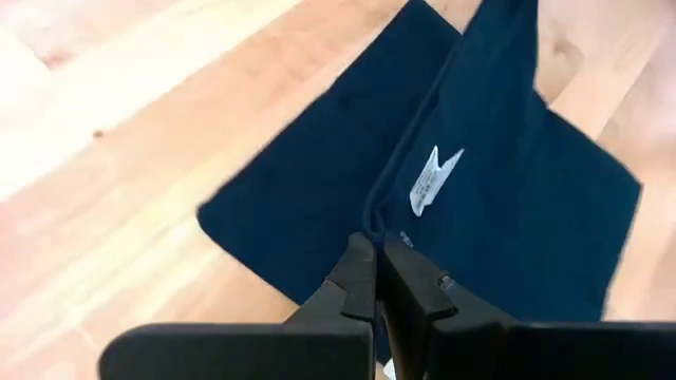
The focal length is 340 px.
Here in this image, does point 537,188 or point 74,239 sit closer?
point 74,239

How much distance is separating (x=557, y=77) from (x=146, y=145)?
0.318 meters

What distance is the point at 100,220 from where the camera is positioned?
0.176m

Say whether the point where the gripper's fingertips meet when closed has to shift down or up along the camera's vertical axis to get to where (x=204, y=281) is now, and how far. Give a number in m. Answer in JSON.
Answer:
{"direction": "down", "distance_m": 0.027}

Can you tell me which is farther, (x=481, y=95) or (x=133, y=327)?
(x=481, y=95)

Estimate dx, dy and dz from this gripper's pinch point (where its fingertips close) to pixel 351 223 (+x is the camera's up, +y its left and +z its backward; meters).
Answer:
(0.001, 0.004, -0.100)

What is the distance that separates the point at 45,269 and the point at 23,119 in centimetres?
8.1

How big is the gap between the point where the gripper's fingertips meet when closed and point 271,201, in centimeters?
10.5

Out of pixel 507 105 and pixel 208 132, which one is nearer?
pixel 208 132

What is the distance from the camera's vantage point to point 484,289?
0.216 m

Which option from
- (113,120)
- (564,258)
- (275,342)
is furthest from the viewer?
(564,258)

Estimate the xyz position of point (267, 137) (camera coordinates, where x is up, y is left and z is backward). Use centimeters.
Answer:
(3.5, 4.5, -21.0)

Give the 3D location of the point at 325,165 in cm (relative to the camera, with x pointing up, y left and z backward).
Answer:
(1.8, 0.9, -21.4)

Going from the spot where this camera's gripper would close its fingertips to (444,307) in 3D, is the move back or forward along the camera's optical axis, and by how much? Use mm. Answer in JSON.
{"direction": "back", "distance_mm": 49}

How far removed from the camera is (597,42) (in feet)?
1.030

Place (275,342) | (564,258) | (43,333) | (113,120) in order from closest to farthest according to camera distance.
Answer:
(275,342)
(43,333)
(113,120)
(564,258)

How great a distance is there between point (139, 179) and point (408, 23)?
21.6 centimetres

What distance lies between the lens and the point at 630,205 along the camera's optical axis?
0.886 ft

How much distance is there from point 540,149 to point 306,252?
195mm

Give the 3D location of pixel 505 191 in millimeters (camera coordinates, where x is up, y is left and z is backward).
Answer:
(2, -115, -239)

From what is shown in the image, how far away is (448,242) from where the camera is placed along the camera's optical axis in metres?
0.213

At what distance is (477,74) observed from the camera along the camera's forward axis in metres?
0.244

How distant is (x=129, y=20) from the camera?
207 millimetres

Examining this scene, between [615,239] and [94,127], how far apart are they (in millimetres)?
358

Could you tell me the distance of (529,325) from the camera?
1.37 inches

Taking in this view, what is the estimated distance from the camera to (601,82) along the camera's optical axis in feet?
0.989

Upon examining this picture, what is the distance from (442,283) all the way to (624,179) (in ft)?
0.965
